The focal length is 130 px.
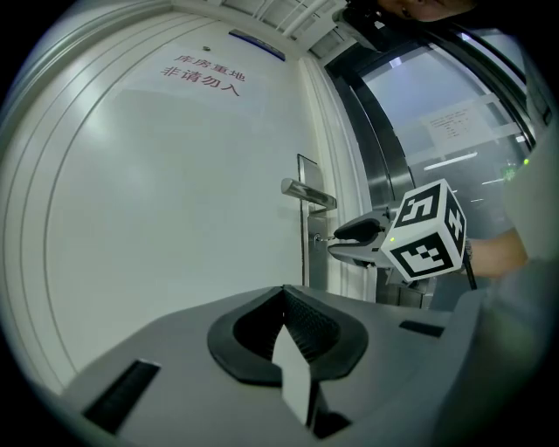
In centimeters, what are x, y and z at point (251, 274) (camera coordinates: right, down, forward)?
(-4.6, 8.3, 19.7)

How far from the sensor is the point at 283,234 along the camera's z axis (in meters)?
0.24

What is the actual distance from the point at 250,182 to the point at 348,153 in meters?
0.36

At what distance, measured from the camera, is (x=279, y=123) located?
11.54 inches

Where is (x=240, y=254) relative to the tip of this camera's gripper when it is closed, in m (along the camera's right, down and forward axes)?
(-0.069, -0.004, 0.083)

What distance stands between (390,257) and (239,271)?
194mm

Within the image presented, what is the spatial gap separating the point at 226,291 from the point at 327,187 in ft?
1.06

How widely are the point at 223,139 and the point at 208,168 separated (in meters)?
0.07

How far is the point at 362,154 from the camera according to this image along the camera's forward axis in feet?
1.86

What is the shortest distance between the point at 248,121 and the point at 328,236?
31.5 centimetres

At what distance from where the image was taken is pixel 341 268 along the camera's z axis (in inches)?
11.50

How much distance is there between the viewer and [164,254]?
0.445ft

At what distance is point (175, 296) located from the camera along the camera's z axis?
133mm

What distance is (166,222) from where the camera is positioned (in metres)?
0.14

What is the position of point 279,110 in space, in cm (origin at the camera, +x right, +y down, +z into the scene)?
(-0.6, -31.2, 30.5)

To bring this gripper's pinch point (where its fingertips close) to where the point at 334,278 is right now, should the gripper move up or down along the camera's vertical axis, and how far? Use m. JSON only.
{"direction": "down", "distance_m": 0.080}

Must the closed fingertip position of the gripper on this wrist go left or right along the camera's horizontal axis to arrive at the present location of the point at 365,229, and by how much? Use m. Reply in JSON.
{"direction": "right", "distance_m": 0.142}

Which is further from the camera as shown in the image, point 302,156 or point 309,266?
point 302,156

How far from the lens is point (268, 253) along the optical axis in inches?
8.61

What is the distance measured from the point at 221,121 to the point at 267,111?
0.465 feet

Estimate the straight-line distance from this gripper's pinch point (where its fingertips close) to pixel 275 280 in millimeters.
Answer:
119

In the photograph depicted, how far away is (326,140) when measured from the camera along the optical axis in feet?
1.17

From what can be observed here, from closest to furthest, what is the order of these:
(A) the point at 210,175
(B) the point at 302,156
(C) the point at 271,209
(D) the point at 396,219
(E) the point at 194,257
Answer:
(D) the point at 396,219
(E) the point at 194,257
(A) the point at 210,175
(C) the point at 271,209
(B) the point at 302,156

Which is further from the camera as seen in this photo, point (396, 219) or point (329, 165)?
point (329, 165)

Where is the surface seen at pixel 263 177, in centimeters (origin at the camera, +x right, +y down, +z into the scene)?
(-3.3, -8.2, 23.7)

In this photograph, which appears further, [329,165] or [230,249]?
[329,165]

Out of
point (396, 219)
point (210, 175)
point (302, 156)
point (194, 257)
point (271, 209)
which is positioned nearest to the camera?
point (396, 219)
